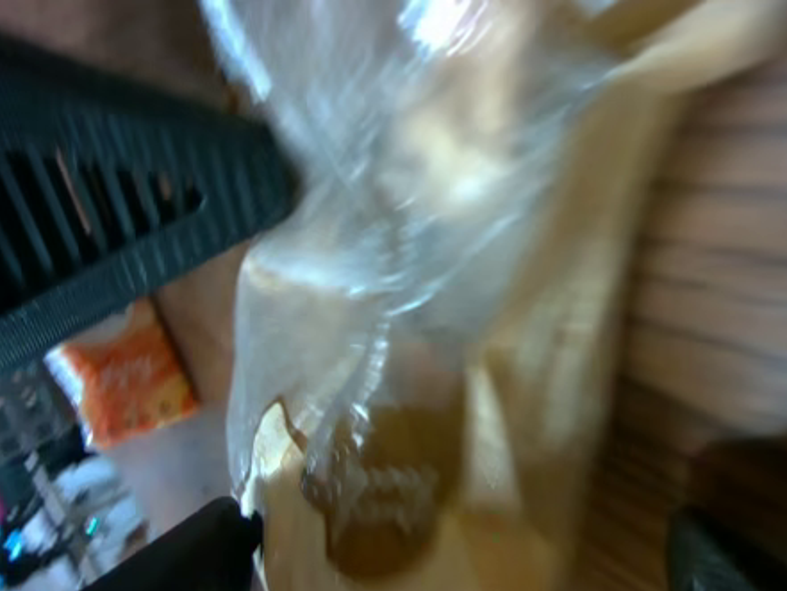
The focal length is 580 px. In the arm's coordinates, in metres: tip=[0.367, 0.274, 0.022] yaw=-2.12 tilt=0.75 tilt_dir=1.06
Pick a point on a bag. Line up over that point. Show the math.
Bag: pixel (472, 125)
Going straight down, the gripper lands at: (472, 531)
Error right in the picture ≈ -0.018 m
Error up in the picture ≈ 0.060 m
Picture right, in the arm's axes = (cos(yaw), sin(yaw)) = (cos(-2.12), sin(-2.12)) = (-0.522, -0.853)
Picture up, in the arm's axes = (-sin(yaw), cos(yaw)) = (0.853, -0.522)
Move = error right * picture right + error up * picture up = -0.018 * (-0.522, -0.853) + 0.060 * (0.853, -0.522) = (0.061, -0.016) m
New position = tip + move = (0.367, 0.274) + (0.061, -0.016) = (0.428, 0.258) m
Length of the move = sqrt(0.061^2 + (-0.016)^2) = 0.063 m
Already lined up (within 0.02 m)? 0.063 >= 0.02, so no
